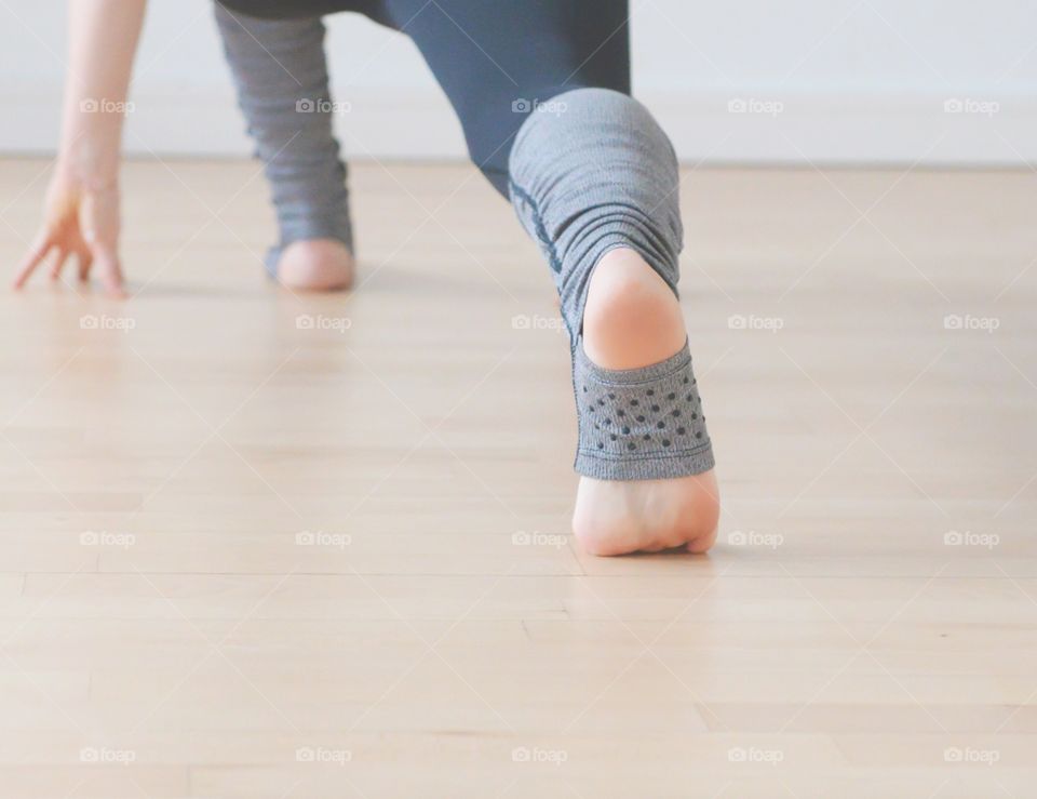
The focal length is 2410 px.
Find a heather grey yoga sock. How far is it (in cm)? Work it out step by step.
Position in the image: (580, 222)
Endpoints: (577, 92), (651, 478)
Span in pixels = sqrt((651 - 577)^2 + (478 - 92)^2) = 393 px
Physical span ≈ 25.0 cm
Depth = focal length * physical span / span in pixels = 2410 * 25.0 / 393 = 153.3 cm
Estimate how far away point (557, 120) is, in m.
1.590
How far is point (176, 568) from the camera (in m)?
1.497
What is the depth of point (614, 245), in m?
1.503
